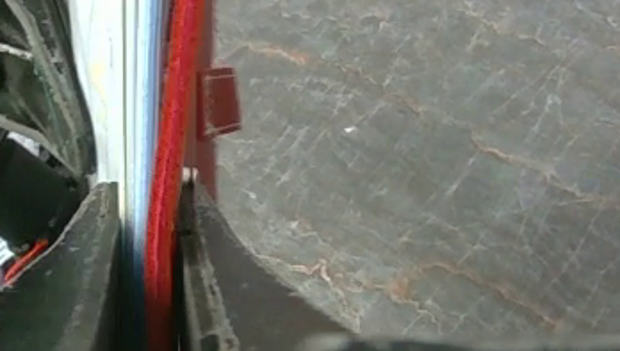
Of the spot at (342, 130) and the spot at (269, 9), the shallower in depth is the spot at (342, 130).
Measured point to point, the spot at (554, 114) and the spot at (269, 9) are 25.4 cm apart.
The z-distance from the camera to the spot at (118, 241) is 10.8 cm.
